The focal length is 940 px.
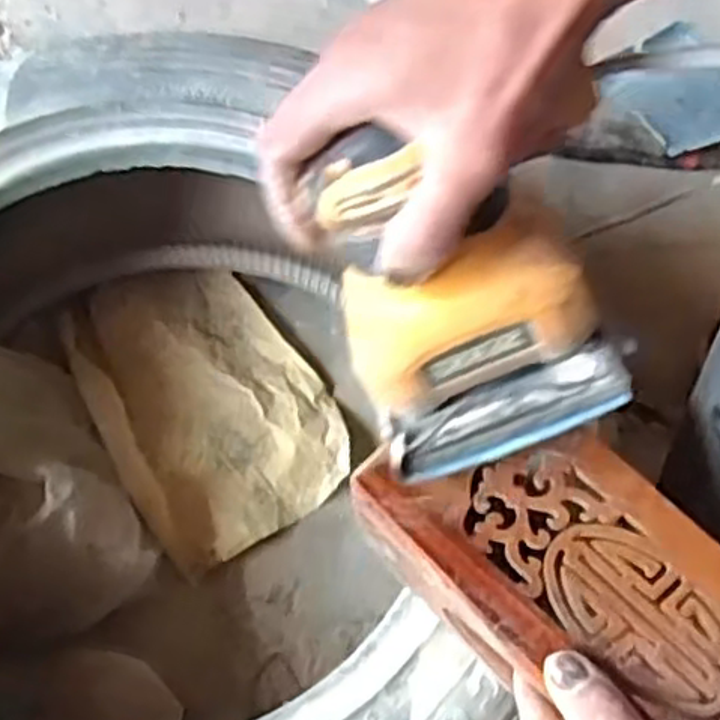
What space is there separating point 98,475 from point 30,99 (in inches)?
10.83

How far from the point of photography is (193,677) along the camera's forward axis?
27.37 inches

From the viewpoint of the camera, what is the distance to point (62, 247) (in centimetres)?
89.4

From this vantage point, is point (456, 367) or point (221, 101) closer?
point (456, 367)

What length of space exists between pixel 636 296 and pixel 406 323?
20.40 inches

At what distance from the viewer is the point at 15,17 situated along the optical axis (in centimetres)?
98.5

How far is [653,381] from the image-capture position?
0.835 meters

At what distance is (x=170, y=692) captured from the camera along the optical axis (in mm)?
684

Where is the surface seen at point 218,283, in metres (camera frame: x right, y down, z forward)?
(-0.126, -0.064, 0.831)

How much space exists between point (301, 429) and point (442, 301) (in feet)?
1.327

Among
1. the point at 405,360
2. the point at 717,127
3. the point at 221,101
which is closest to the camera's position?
the point at 405,360

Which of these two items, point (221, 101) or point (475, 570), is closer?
point (475, 570)

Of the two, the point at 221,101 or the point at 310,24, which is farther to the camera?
the point at 310,24

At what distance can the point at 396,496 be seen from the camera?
419mm

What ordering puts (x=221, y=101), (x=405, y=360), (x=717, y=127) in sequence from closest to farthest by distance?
(x=405, y=360) < (x=221, y=101) < (x=717, y=127)

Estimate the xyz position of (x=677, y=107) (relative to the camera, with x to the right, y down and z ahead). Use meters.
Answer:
(0.291, -0.228, 0.914)

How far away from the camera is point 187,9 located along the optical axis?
3.235 feet

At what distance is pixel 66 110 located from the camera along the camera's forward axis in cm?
66.1

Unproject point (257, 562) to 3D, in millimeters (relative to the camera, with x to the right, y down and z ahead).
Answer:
(-83, 165, 737)

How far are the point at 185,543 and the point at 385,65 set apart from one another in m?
0.487

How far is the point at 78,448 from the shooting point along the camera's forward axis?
72.6 centimetres

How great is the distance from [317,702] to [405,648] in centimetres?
5.8

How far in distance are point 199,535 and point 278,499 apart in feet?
0.233
